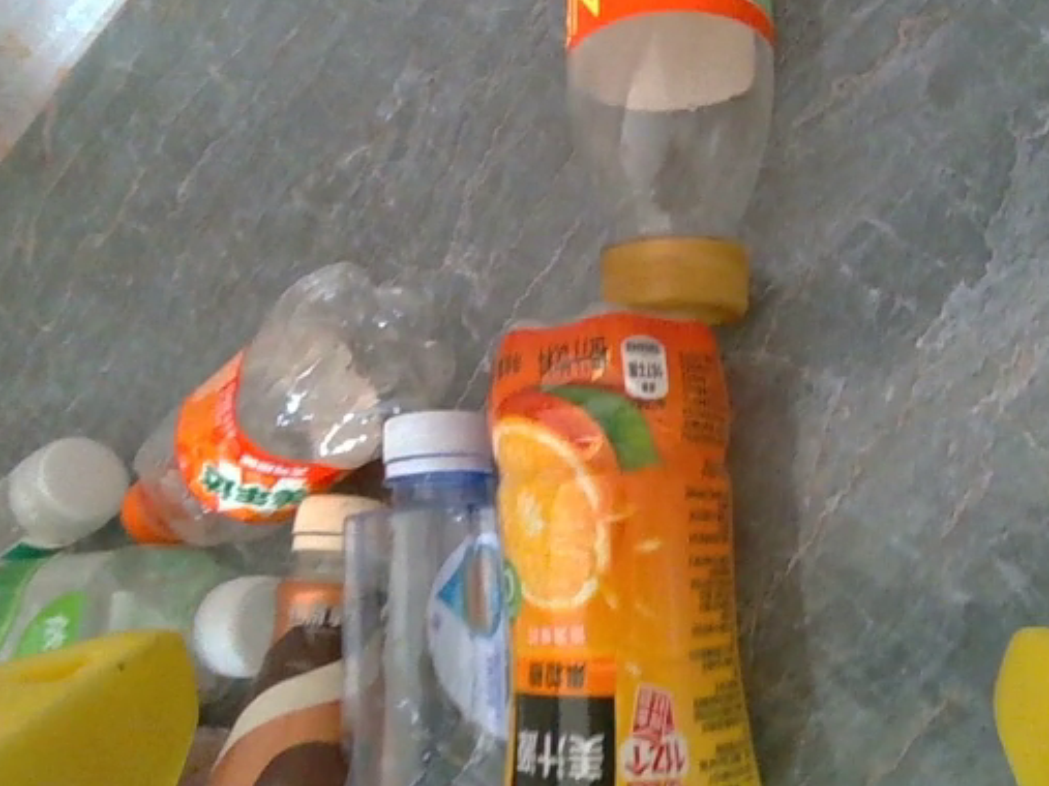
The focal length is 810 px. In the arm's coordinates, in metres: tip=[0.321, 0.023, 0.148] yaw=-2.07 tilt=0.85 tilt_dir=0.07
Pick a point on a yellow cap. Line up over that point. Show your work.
Yellow cap: pixel (696, 276)
Going straight down, the gripper lands at: (869, 603)
Offset right in the image ≈ -0.027 m
Offset up in the image ≈ 0.080 m
Image right, in the arm's axes = (cos(yaw), sin(yaw)) = (cos(-2.07), sin(-2.07)) = (-0.479, -0.878)
Image up, in the arm's axes = (-sin(yaw), cos(yaw)) = (0.878, -0.479)
Move = offset right · image right + offset up · image up = -0.027 · (-0.479, -0.878) + 0.080 · (0.878, -0.479) = (0.083, -0.015) m
Goal = tip + move = (0.321, 0.023) + (0.083, -0.015) = (0.404, 0.008) m
Distance to move = √(0.083² + (-0.015)²) = 0.084 m
Lined up to begin with (within 0.02 m)? 0.084 ≥ 0.02, so no
